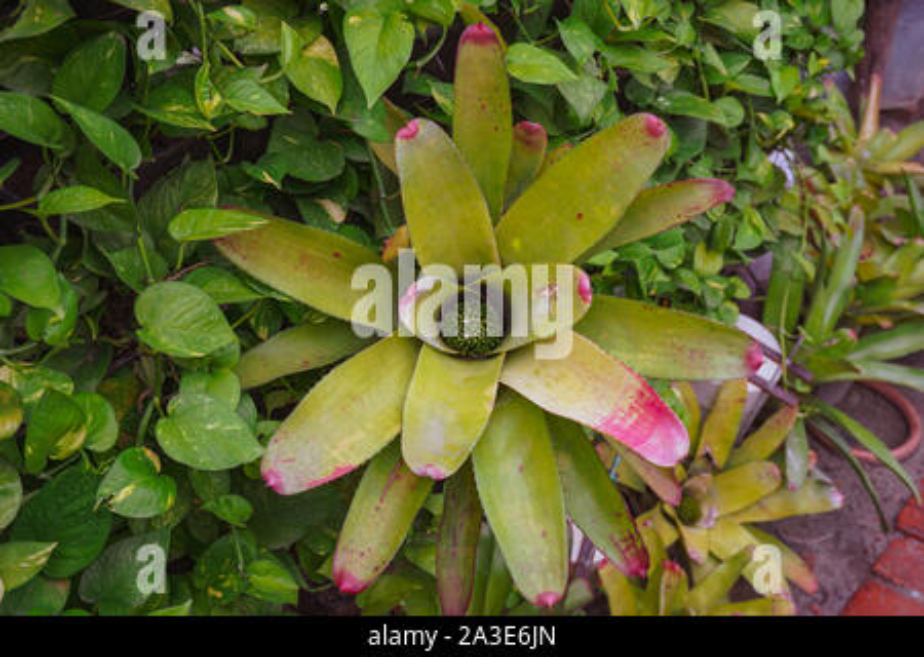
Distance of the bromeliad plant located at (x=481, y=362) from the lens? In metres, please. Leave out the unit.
0.640
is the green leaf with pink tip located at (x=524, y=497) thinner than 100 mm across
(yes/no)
Yes
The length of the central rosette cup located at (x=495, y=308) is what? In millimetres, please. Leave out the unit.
153
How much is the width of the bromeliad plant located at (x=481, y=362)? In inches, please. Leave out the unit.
17.4
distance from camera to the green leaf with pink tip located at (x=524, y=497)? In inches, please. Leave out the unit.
24.3
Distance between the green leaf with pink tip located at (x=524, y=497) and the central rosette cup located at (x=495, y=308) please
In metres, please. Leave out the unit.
0.154
